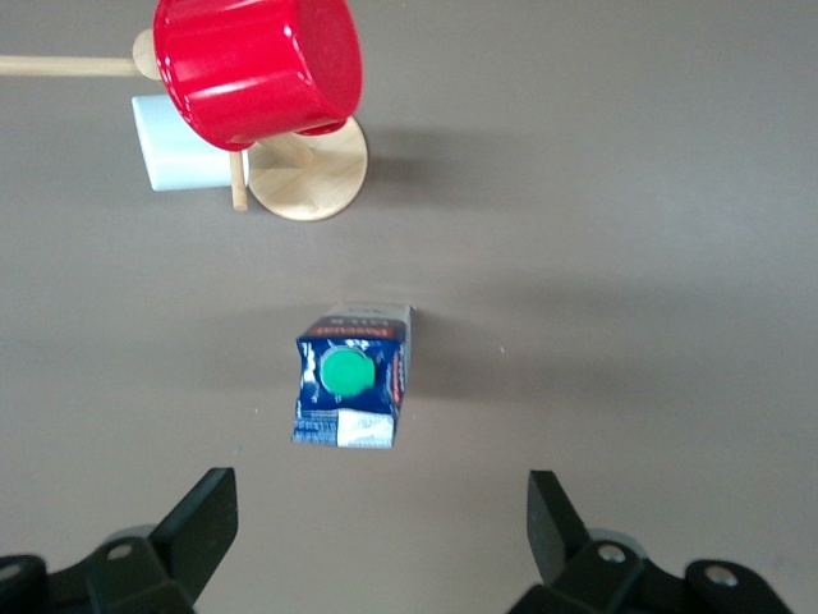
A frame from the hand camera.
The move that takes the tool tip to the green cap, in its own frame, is 3.3 centimetres to the left, 1.0 centimetres up and 16.4 centimetres forward.
